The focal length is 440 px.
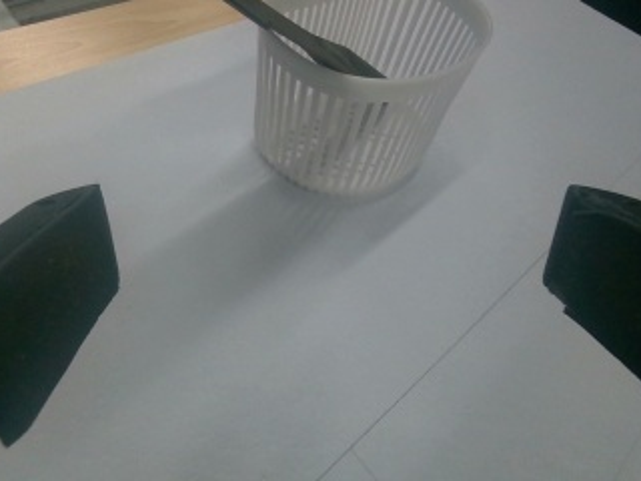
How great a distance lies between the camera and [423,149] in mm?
273

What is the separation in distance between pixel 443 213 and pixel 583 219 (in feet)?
0.699

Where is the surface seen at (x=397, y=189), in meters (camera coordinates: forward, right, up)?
(0.292, 0.051, 0.034)

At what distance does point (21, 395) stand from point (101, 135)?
248 millimetres

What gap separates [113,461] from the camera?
6.81 inches

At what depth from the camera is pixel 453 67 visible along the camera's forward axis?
21.0 cm

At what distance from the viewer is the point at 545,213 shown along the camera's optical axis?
0.306m

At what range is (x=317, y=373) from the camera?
0.695 ft

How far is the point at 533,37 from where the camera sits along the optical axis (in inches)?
17.58

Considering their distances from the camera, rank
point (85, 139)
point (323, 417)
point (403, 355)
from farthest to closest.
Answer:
point (85, 139), point (403, 355), point (323, 417)

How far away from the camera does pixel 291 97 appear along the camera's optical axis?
219 millimetres

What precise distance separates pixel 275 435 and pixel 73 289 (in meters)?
0.145

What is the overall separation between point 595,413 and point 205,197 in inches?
9.54

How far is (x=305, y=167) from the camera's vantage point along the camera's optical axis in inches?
10.03

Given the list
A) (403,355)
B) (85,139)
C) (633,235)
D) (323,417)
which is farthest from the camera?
(85,139)

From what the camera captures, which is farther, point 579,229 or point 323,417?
point 323,417

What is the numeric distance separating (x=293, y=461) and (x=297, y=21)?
8.98 inches

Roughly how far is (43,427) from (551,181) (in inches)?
13.61

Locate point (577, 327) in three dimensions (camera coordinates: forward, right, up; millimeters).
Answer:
(257, 149, -51)

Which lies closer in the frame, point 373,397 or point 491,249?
point 373,397

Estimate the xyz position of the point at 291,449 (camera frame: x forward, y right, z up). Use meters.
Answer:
(0.190, -0.013, -0.092)

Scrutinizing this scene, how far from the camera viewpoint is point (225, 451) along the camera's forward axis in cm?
18.4

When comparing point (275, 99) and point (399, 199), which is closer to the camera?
point (275, 99)
